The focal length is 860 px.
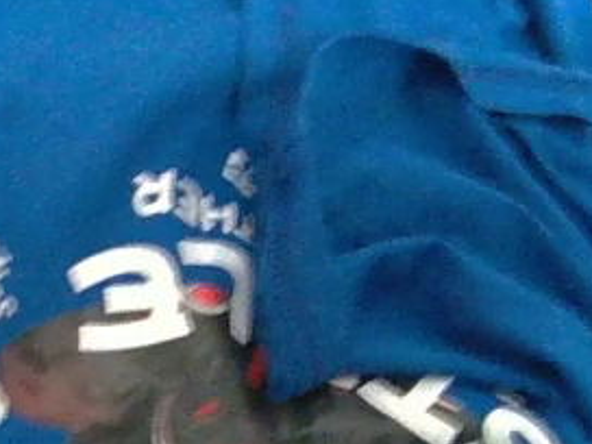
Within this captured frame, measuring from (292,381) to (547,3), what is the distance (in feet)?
0.663

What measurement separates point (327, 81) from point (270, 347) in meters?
0.090

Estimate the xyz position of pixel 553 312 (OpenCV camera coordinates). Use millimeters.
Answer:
(76, 28, 274)

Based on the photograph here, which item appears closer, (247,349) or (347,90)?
(247,349)

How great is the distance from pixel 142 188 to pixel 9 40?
5.8 centimetres

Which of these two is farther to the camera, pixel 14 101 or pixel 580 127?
pixel 580 127

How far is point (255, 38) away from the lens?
287mm

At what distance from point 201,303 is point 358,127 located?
8.3 cm

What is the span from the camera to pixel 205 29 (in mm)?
282

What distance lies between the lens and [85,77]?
253 millimetres

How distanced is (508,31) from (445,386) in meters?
0.159

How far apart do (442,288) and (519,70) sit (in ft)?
0.316

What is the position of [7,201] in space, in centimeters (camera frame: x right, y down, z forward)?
(-7.7, -0.6, 22.4)

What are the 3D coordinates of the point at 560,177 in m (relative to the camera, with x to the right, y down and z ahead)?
(0.089, -0.014, 0.319)

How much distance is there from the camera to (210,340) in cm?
24.2

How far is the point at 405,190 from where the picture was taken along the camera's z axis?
0.286m

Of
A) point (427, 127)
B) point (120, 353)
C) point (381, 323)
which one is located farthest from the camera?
point (427, 127)

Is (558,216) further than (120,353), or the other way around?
(558,216)

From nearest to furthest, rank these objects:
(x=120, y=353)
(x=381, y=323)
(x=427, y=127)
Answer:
(x=120, y=353), (x=381, y=323), (x=427, y=127)

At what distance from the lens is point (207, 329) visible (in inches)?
9.54

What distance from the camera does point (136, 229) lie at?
0.245m

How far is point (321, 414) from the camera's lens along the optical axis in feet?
0.833

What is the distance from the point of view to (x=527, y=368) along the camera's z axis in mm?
269
